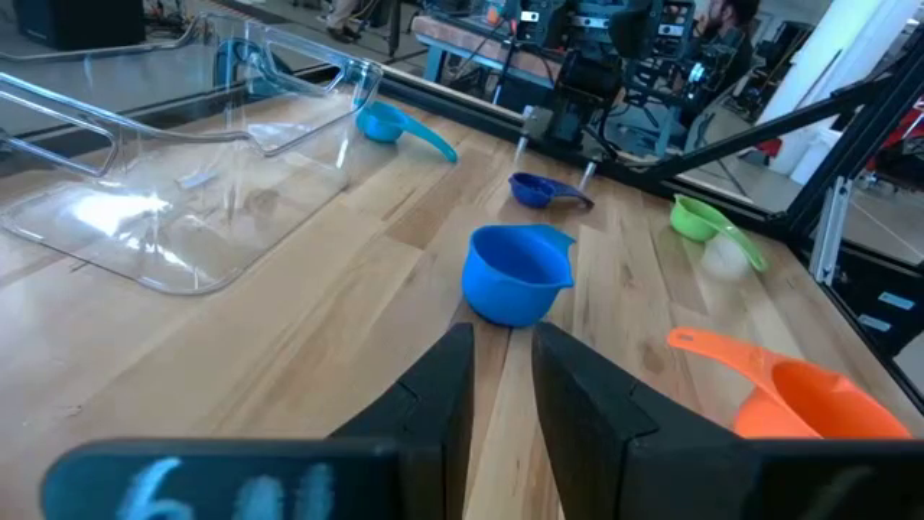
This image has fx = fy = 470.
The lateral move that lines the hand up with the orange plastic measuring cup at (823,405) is 22.6 centimeters to the right.
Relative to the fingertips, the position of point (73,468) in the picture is lower.
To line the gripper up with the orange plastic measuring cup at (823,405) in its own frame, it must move 13.7 centimeters down.
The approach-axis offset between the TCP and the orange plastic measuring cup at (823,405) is 16.0 centimeters.
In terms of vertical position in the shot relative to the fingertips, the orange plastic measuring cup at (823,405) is further down.
